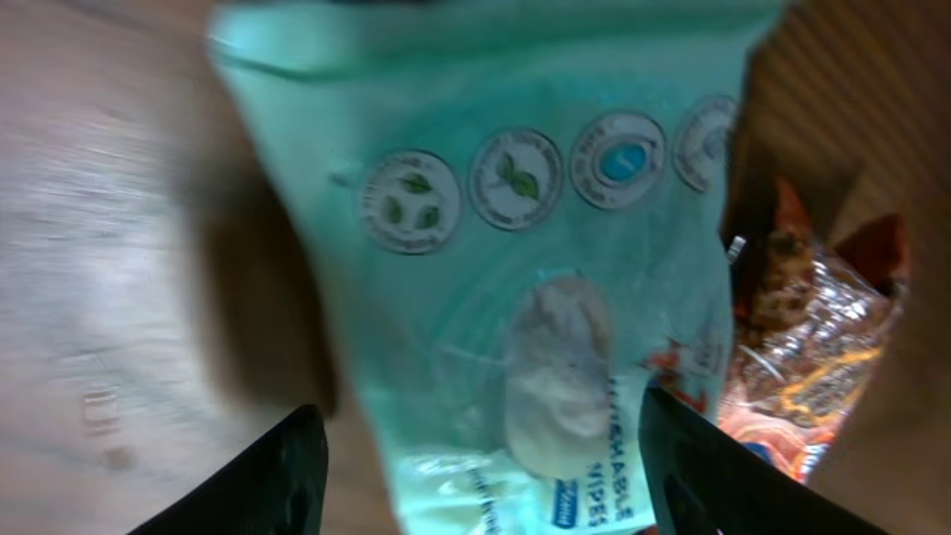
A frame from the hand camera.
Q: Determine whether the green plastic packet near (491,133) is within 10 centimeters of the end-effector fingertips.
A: Yep.
